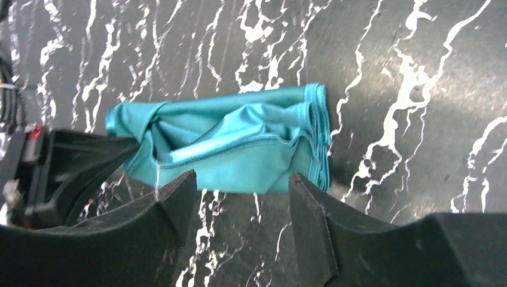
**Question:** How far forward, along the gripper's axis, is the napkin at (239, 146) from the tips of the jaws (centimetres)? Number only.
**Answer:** 5.5

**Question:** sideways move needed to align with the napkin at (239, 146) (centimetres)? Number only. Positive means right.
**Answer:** -0.3

